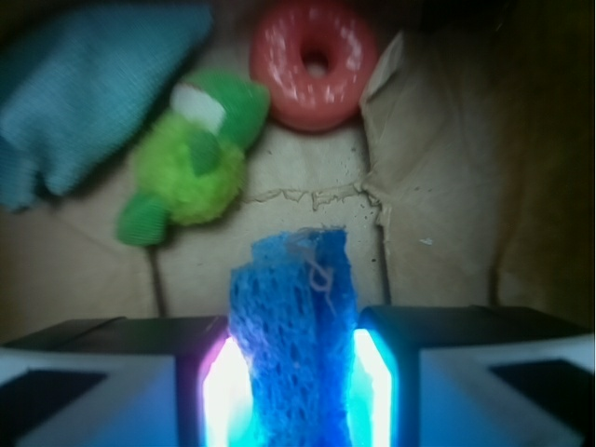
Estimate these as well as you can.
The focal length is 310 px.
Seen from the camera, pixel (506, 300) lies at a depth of 5.6 in.
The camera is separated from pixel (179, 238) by 5.6 in.
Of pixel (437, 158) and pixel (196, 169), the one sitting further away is pixel (437, 158).
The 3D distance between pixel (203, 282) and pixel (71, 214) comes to 2.7 in.
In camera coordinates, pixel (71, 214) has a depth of 5.5 in.
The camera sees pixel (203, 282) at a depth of 5.6 in.
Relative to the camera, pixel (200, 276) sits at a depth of 5.6 in.
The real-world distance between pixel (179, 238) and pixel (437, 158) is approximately 5.1 in.
